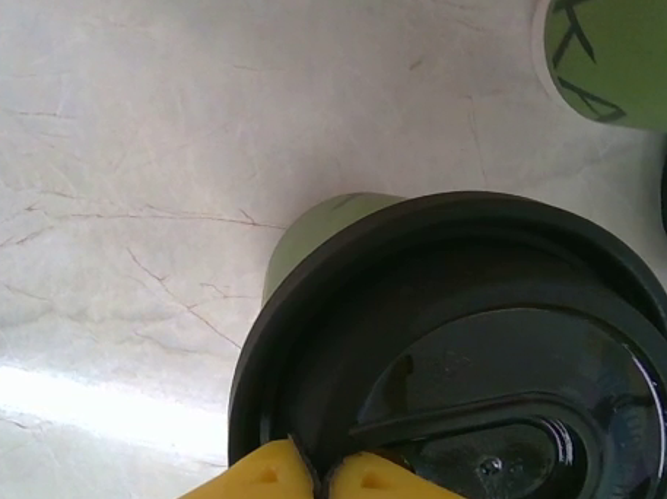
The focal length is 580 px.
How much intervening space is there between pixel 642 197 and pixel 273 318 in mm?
204

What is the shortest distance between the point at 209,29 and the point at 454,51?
3.43 inches

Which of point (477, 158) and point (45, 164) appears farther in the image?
point (477, 158)

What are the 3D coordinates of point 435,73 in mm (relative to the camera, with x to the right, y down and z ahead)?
(37, -64, 210)

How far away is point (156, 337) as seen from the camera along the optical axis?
211 millimetres

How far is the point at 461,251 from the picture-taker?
91mm

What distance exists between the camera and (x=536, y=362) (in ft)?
0.30

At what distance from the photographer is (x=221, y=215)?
0.21m

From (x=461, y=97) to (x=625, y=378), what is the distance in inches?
5.61

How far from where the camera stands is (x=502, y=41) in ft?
0.70

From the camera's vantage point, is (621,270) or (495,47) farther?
(495,47)

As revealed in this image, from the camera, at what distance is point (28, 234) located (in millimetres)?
194

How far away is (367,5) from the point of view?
0.20 metres

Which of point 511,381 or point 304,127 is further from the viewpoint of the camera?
point 304,127

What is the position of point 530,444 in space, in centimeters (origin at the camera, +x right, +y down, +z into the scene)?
(3.4, 3.4, 10.0)

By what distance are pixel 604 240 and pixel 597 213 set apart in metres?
0.15

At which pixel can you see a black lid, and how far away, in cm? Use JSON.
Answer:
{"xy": [475, 368], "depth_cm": 9.0}

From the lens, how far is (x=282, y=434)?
94 mm
